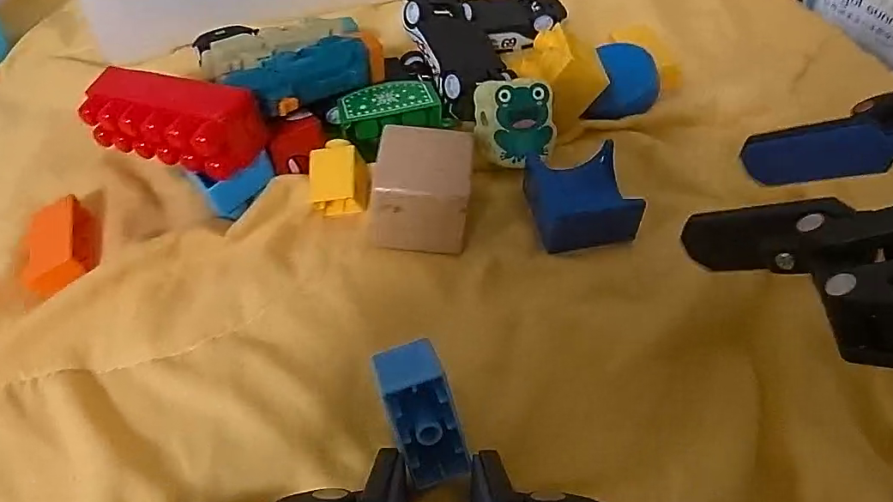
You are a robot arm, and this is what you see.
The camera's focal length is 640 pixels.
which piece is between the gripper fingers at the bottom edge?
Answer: A blue toy brick with its hollow side showing is between the fingers.
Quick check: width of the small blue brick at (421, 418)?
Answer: Around 15 mm
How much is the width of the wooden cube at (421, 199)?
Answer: Around 28 mm
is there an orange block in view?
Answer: Yes, there's an orange block over on the left.
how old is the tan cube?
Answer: I can't tell the cube's age from a photo.
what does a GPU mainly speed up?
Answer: Graphics and parallel math
